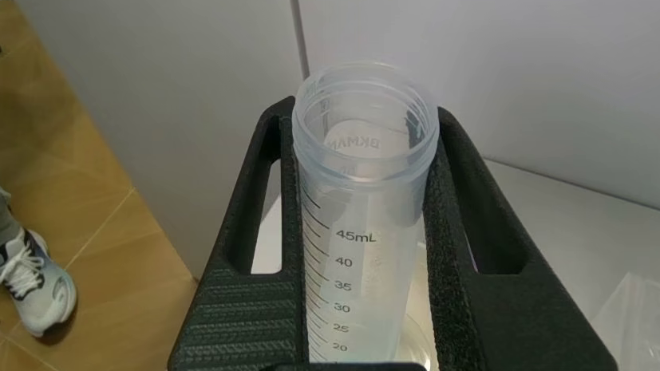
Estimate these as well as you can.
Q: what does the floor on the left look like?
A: tan or brown tiles with light seams
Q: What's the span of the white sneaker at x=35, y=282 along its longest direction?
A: about 227 mm
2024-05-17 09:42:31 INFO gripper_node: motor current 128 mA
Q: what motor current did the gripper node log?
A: The gripper node logged a motor current of 128 mA.
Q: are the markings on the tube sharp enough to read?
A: yes, mostly readable
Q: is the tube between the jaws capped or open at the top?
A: It's open at the top, with no cap on.
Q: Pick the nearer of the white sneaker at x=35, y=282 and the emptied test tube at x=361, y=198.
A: the emptied test tube
